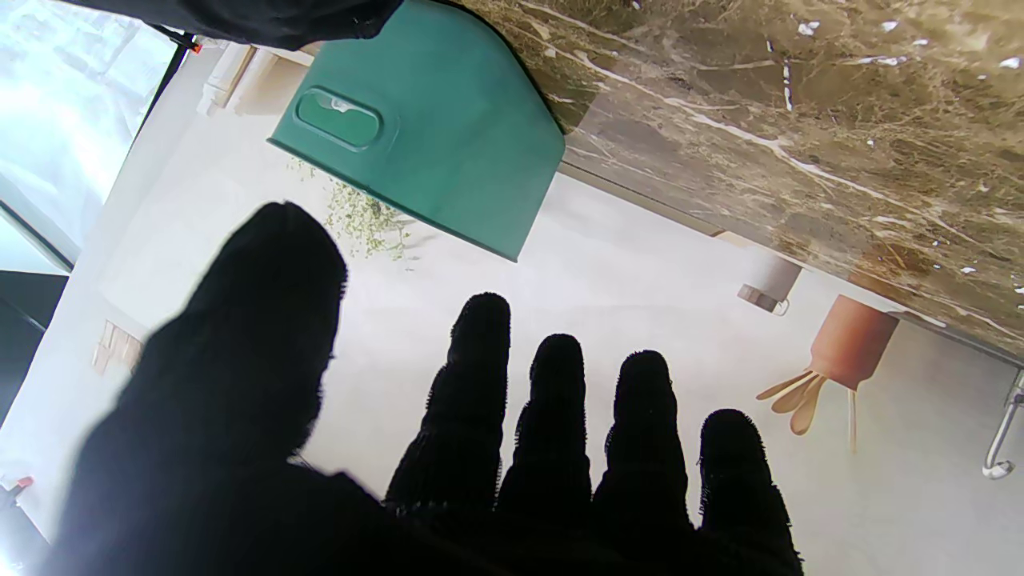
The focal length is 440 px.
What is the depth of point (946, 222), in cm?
26.1
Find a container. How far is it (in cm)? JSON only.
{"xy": [449, 136], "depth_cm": 31.1}
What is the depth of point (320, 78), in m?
0.318
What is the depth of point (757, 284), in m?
0.572
